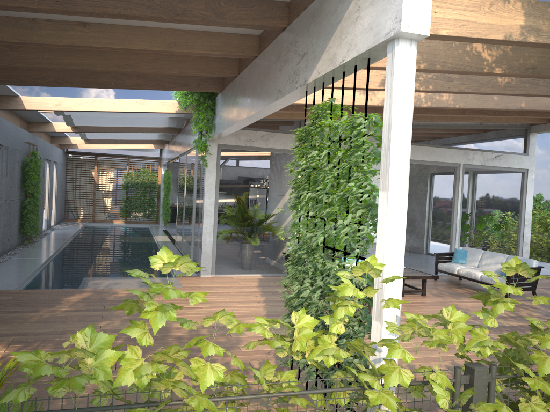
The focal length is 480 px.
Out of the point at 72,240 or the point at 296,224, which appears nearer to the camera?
the point at 296,224

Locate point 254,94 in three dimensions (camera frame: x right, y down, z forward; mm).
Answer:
(-257, -1383, 5909)

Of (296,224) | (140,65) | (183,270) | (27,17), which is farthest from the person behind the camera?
(140,65)

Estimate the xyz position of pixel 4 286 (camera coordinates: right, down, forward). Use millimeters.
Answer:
(-4392, 1313, 7736)

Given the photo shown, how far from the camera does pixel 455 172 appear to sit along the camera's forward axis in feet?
36.7

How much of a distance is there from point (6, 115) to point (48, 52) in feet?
18.9

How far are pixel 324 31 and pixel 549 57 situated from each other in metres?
3.68

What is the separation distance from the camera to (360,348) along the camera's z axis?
7.51 ft

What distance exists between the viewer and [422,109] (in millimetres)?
9198

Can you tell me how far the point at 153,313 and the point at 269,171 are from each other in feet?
26.5

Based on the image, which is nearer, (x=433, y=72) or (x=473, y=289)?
(x=433, y=72)

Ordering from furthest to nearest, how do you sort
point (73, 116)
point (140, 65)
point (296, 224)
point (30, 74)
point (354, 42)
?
1. point (73, 116)
2. point (30, 74)
3. point (140, 65)
4. point (296, 224)
5. point (354, 42)

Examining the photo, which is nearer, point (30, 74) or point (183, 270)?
point (183, 270)

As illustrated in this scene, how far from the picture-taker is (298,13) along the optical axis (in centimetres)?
450

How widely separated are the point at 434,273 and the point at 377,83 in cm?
612

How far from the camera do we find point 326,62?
3755 millimetres

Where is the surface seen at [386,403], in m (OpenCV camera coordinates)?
(0.50, 0.89, 2.14)

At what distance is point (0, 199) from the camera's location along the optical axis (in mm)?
10462

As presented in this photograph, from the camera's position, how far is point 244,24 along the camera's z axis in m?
4.70

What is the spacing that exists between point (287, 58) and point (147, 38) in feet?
6.00

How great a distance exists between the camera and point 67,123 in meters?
12.7

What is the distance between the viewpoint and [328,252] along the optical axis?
3719 millimetres

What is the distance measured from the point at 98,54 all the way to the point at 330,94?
3.53m
